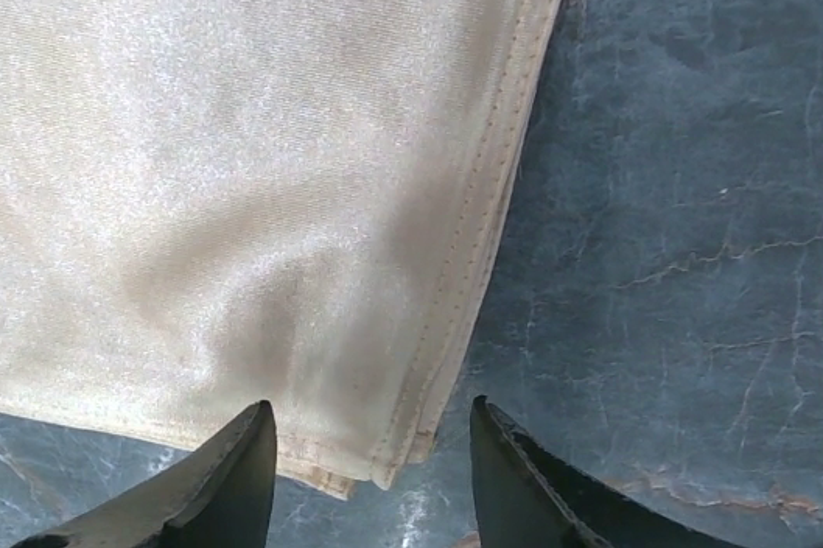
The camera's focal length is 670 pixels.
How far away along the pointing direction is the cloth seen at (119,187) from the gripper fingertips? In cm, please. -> 4 centimetres
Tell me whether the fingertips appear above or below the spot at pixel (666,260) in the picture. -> Below
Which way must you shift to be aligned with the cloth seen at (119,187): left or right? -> Left
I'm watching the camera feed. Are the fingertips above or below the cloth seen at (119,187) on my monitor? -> Below
